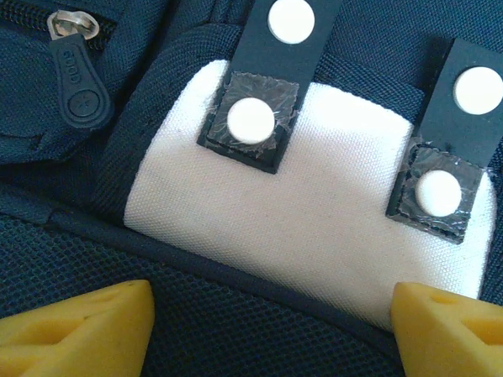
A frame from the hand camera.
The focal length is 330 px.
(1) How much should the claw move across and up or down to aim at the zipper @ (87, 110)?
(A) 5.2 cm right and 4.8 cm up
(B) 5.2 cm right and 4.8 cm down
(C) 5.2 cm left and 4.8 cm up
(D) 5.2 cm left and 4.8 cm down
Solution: C
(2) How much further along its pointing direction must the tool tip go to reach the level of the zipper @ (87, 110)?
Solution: 2.2 cm
